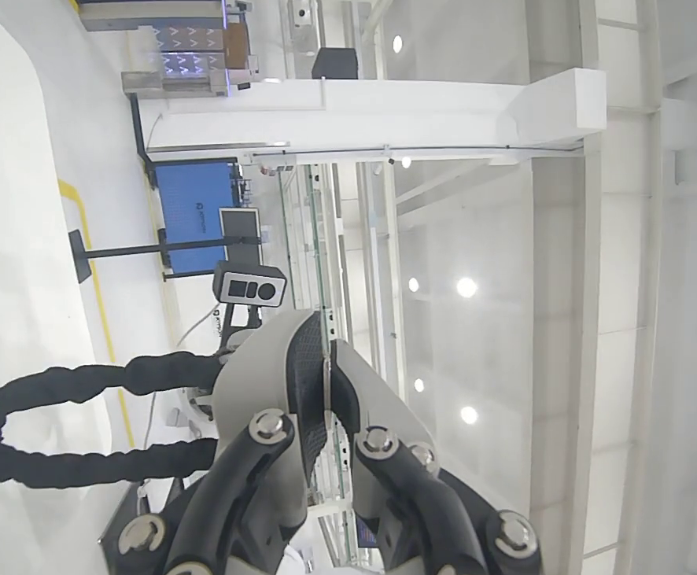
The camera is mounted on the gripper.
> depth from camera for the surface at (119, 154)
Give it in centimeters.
355
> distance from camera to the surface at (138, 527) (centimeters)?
7
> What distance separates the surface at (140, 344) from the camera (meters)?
3.40
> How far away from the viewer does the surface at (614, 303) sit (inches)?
147
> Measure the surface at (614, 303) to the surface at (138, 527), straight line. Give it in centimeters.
451
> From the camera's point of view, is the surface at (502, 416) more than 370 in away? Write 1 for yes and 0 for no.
0
